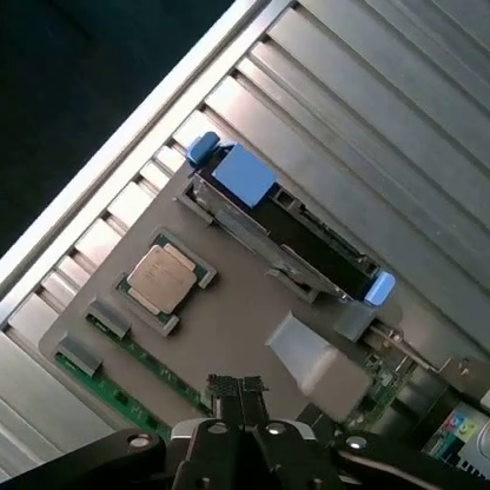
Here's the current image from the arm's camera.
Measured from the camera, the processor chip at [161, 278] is 36 centimetres away.
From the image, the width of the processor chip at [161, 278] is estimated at 4 centimetres.
